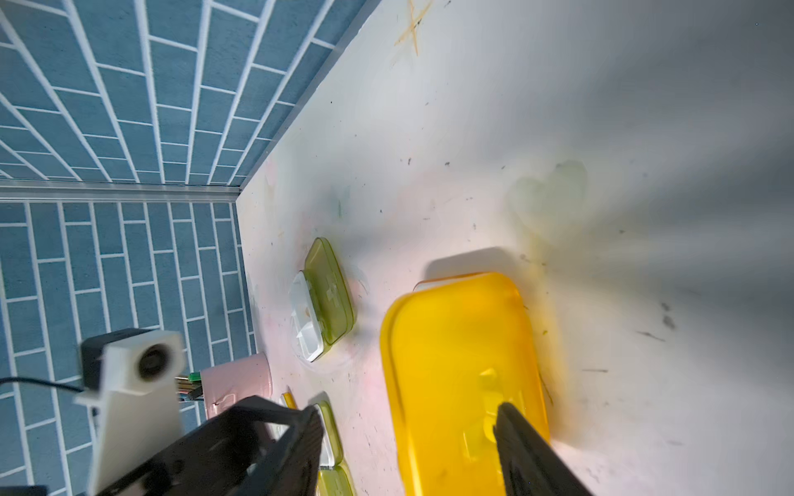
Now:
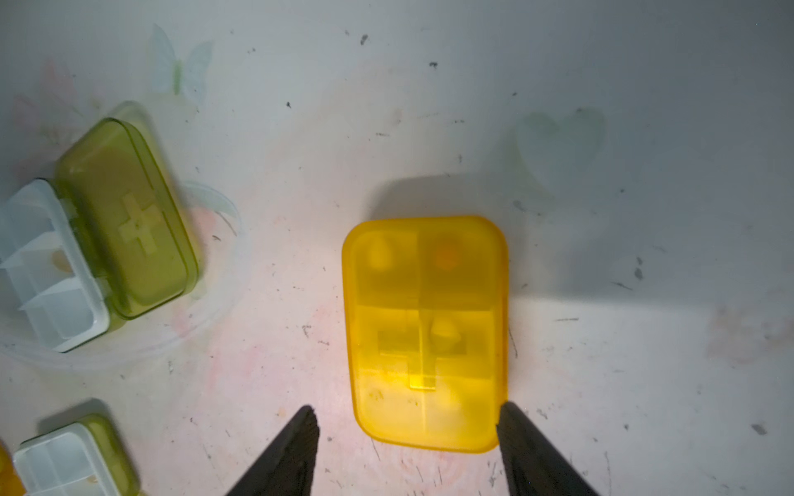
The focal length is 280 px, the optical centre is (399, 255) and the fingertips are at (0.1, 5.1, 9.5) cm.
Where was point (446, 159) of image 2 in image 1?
[465, 229]
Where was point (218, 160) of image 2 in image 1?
[356, 250]
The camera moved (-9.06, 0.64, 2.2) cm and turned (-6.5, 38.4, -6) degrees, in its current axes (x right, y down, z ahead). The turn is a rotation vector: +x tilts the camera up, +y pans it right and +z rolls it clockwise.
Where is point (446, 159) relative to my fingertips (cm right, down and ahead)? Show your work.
Same point in image 1: (465, 229)
Lens distortion: small
With the camera's turn undone = (465, 229) rotated by (6.5, -38.4, 6) degrees = (272, 189)
Parallax in x = 272 − 446 = -174 px
Pixels from centre = 272 − 399 = -127 px
Depth = (focal length × move right − pixels from centre × move ahead) ÷ parallax = (280 × (-9.06) − (-127) × 2.2) ÷ (-174) = (-2536.8 − (-279.4)) ÷ (-174) = -2257.4 ÷ (-174) = 13.0 cm
Right of the camera ≈ 2.1 cm
Down from the camera ≈ -4.2 cm
Offset = (right, down, depth) − fingertips = (2.1, -4.2, 13.0) − (0.1, 5.1, 9.5) = (2.0, -9.3, 3.5) cm
Between the fingers? no
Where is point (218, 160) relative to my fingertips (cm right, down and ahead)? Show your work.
Same point in image 1: (356, 250)
Lens distortion: small
With the camera's turn undone = (356, 250) rotated by (6.5, -38.4, 6) degrees = (99, 187)
Parallax in x = 99 − 218 = -119 px
Pixels from centre = 99 − 399 = -300 px
Depth = (focal length × move right − pixels from centre × move ahead) ÷ parallax = (280 × (-9.06) − (-300) × 2.2) ÷ (-119) = (-2536.8 − (-660)) ÷ (-119) = -1876.8 ÷ (-119) = 15.8 cm
Right of the camera ≈ -10.3 cm
Down from the camera ≈ -5.1 cm
Offset = (right, down, depth) − fingertips = (-10.3, -5.1, 15.8) − (0.1, 5.1, 9.5) = (-10.4, -10.2, 6.3) cm
Between the fingers? no
